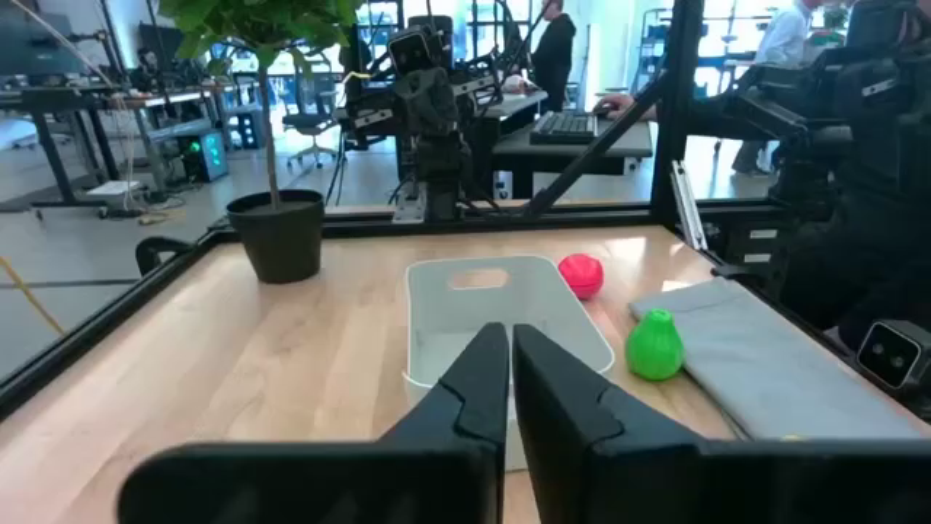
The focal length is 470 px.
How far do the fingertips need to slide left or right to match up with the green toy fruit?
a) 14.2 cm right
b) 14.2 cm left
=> a)
